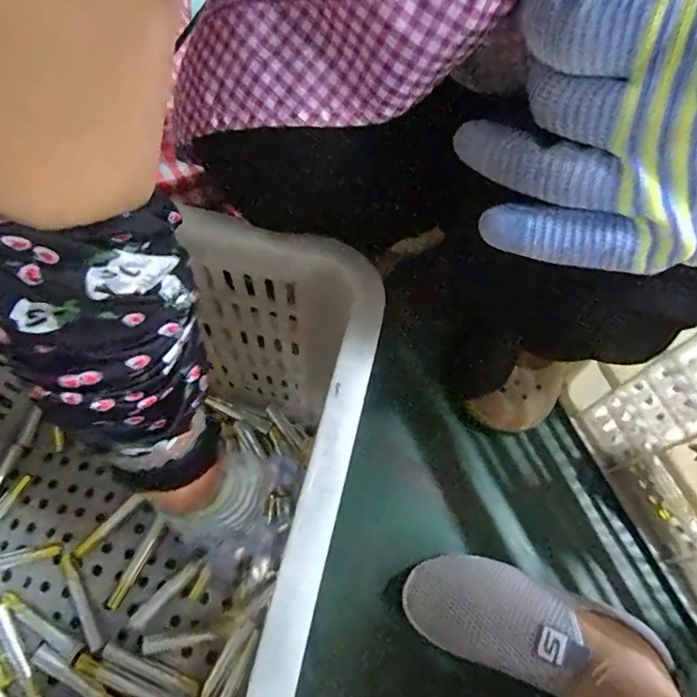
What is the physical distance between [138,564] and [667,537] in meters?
0.518

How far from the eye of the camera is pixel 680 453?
0.439 meters

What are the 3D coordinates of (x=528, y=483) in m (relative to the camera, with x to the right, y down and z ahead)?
(0.198, 0.149, 0.540)

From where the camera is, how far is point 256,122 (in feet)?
0.706

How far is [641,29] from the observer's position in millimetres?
146

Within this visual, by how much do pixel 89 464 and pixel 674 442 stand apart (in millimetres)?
563

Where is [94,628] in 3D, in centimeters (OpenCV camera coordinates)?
(-22.1, 24.4, 42.8)

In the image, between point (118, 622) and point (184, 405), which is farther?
point (118, 622)

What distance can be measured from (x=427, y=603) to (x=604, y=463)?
0.253 metres

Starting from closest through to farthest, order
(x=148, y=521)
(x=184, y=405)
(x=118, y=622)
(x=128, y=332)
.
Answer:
(x=128, y=332)
(x=184, y=405)
(x=118, y=622)
(x=148, y=521)

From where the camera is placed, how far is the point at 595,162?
16.8 centimetres

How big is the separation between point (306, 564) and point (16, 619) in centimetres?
38.0

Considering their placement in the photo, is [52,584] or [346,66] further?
[52,584]

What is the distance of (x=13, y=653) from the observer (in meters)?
0.418

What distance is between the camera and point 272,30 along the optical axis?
205mm

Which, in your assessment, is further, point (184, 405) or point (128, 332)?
point (184, 405)

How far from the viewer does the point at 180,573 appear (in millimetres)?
450

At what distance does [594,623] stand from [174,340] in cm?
41.6

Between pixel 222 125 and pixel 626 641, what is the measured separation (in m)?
0.478

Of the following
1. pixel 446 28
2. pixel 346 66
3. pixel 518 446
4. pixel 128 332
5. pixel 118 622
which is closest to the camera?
pixel 446 28

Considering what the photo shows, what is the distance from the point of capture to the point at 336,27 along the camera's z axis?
0.193 meters

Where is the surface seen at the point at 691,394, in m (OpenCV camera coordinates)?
(0.287, 0.039, 0.411)

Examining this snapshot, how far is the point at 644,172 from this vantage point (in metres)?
0.161
